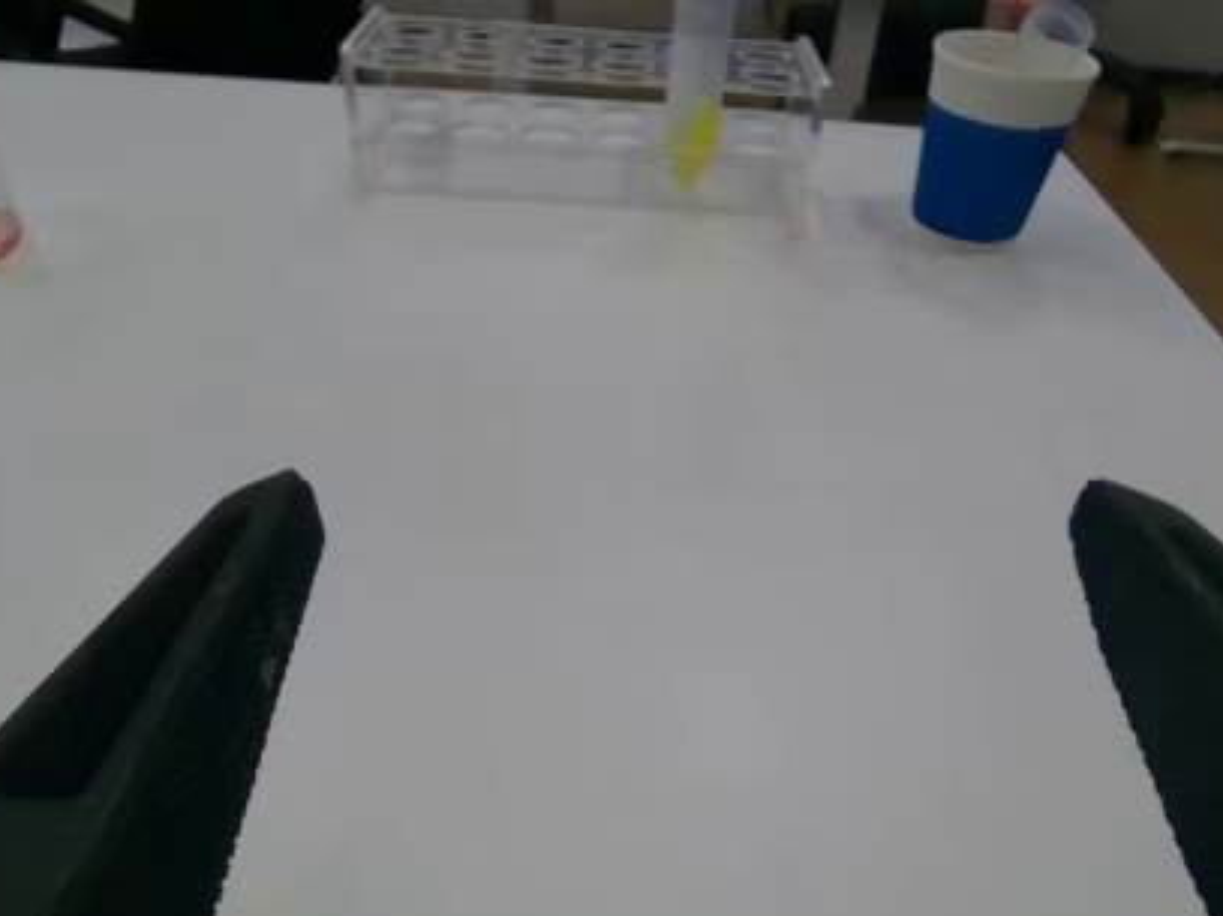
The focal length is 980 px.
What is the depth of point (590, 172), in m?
0.520
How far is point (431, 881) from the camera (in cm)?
23.8
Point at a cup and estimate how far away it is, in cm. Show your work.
Location: (1008, 103)
Edge pixels: (926, 128), (1060, 147)
Apparent span = √((1060 - 926)² + (147 - 128)²) = 135 px
Physical span ≈ 6.5 cm
Distance from the camera = focal length × physical span / apparent span = 980 × 6.5 / 135 = 47.2 cm
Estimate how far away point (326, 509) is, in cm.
33.7
